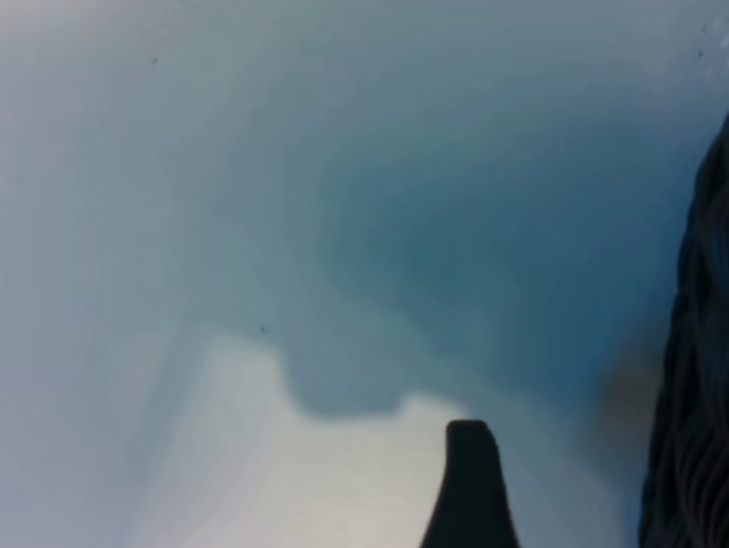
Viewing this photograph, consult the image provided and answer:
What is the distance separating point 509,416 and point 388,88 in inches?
3.55

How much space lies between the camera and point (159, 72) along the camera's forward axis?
15.0cm

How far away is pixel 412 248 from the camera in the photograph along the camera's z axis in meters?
0.154

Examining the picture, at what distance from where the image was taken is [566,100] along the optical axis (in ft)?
0.502

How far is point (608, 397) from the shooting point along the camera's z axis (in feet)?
0.521

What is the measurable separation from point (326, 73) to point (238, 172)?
33 mm

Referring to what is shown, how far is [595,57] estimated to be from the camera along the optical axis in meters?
0.153

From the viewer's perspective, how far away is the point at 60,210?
152 mm

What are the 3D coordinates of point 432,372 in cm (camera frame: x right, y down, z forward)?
(1.8, 2.5, 15.6)

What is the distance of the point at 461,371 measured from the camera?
0.157 meters

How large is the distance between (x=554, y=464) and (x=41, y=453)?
0.133 meters

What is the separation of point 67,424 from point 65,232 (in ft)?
0.160

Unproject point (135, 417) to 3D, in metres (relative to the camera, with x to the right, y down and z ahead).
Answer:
(-0.058, 0.037, 0.155)

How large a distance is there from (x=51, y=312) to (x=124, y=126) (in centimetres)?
5.0

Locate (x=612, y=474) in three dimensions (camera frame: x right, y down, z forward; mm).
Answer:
(66, 53, 160)

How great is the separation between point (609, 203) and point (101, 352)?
0.136 meters

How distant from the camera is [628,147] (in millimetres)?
154

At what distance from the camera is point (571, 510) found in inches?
6.32
